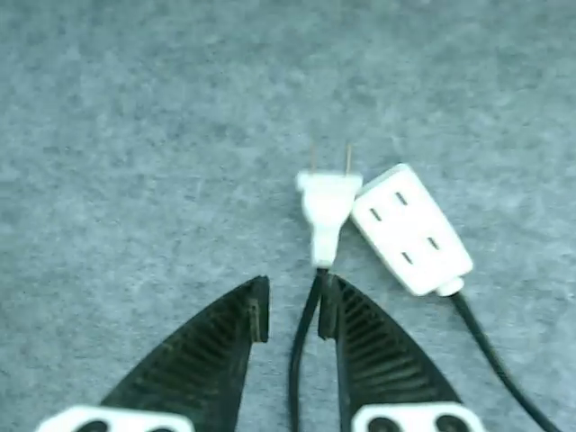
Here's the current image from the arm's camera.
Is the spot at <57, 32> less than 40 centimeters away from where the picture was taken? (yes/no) Yes.
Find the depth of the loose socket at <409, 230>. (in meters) 0.174 meters.
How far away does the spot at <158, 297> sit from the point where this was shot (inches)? 7.7 inches.
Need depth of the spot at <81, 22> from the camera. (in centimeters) 17.2 centimeters.
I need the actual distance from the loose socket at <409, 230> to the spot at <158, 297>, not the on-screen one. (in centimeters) 12.1 centimeters.
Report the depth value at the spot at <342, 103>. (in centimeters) 16.8 centimeters.
